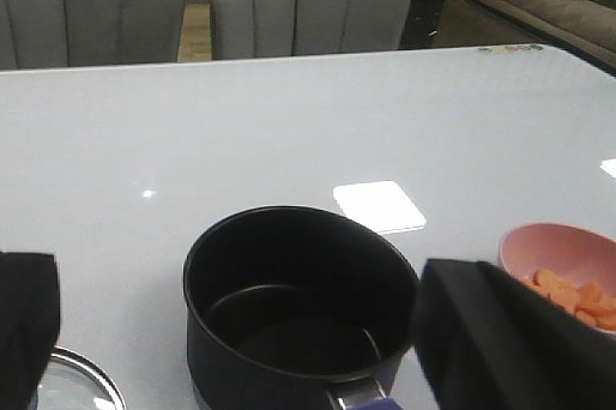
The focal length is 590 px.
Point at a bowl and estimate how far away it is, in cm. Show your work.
Position in the image: (584, 257)
Edge pixels: (558, 275), (567, 225)
Size in the image = sqrt((567 - 558)^2 + (275 - 225)^2) = 51 px
True size ≈ 4.7 cm
Distance = focal length * true size / size in the image = 590 * 4.7 / 51 = 54.4 cm
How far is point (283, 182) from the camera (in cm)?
66.8
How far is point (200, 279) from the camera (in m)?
0.460
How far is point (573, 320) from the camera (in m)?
0.082
